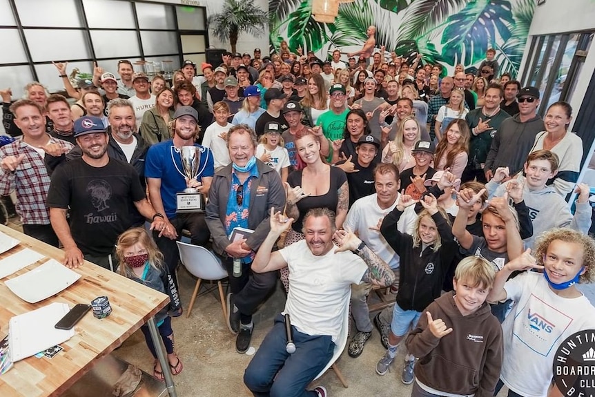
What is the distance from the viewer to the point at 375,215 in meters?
2.52

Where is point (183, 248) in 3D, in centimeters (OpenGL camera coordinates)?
(-89, -40, -259)

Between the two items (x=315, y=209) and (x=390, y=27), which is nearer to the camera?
(x=315, y=209)

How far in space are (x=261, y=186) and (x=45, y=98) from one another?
9.25 feet

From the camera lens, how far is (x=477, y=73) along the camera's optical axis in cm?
984

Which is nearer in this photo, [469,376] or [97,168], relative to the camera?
[469,376]

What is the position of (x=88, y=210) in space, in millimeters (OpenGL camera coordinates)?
(-1468, -82, -2305)

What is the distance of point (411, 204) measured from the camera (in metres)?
2.17

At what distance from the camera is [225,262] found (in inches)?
104

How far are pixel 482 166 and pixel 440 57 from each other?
28.4 ft

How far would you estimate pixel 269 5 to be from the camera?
1251cm

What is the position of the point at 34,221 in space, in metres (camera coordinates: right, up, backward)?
(-2.03, -0.18, -2.54)

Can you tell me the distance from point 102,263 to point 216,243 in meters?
0.84

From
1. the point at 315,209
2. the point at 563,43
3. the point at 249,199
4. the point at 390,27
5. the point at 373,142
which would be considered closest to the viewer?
the point at 315,209

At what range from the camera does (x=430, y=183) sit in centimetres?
272

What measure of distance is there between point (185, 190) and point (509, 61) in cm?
1128

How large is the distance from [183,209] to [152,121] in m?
1.61

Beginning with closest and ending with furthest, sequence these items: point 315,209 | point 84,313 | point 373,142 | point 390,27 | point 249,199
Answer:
point 84,313
point 315,209
point 249,199
point 373,142
point 390,27

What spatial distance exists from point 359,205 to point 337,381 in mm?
1302

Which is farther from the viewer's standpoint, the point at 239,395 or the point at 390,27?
the point at 390,27

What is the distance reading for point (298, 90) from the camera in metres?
5.19

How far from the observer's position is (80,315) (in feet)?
5.29

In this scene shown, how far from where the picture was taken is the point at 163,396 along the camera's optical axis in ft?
6.66
